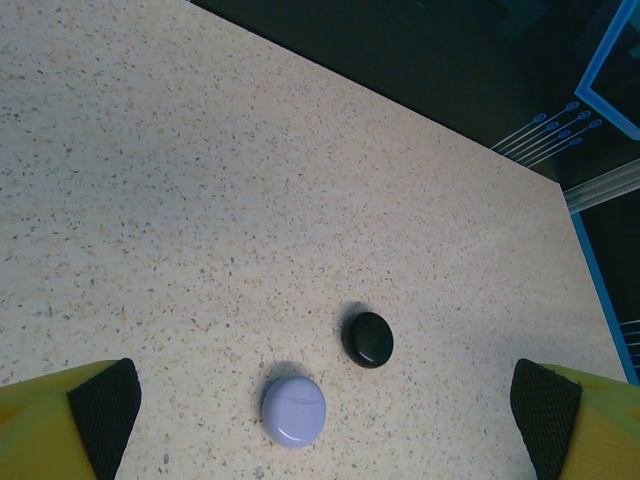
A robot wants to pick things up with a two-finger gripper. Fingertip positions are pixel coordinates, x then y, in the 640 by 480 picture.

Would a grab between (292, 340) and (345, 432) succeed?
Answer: No

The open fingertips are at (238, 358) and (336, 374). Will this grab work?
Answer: No

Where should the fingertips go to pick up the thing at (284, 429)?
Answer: [[288, 363], [289, 463]]

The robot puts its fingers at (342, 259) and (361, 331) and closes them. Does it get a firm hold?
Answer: No

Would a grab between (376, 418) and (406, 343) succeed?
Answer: No

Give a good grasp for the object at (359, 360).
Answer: [[352, 304], [373, 380]]

